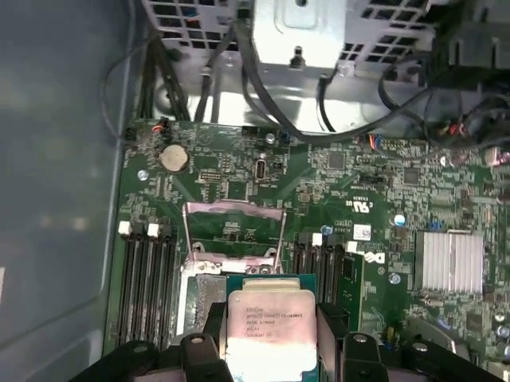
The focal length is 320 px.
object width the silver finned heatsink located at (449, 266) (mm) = 46
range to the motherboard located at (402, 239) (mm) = 238
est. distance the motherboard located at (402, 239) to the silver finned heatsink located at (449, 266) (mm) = 36
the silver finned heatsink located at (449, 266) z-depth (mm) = 227
